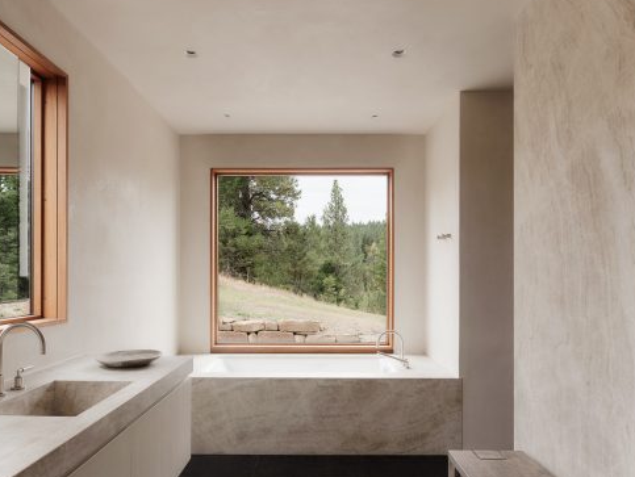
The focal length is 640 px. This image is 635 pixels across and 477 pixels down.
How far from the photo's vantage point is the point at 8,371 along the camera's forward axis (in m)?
2.48

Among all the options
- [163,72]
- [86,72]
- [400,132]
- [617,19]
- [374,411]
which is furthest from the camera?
[400,132]

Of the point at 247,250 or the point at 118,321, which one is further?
the point at 247,250

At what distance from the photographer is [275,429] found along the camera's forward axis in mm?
4517

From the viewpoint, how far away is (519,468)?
265 cm

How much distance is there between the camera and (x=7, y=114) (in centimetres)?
241

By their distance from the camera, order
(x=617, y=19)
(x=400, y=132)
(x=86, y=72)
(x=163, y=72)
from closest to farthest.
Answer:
(x=617, y=19) < (x=86, y=72) < (x=163, y=72) < (x=400, y=132)

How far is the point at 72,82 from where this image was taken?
3.06 m

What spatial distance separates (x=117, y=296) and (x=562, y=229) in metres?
2.53

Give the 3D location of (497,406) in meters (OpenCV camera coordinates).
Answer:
(1.22, 1.14, 4.42)

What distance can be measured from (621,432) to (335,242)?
3981 millimetres

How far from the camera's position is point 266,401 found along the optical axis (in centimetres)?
453

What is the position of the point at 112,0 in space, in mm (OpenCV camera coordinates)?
(-908, -1054, 2776)

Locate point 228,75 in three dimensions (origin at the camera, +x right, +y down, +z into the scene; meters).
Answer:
(-0.55, -1.01, 3.90)

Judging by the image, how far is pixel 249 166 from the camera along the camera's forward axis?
5.71 m

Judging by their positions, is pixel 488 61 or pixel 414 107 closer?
pixel 488 61

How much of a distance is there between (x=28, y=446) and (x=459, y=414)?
132 inches

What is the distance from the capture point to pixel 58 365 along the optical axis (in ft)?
9.50

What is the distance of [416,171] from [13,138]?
384cm

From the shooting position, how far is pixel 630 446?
1.91 metres

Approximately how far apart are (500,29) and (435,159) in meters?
2.10

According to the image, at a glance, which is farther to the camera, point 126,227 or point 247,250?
point 247,250

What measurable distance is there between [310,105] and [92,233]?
1.99 metres
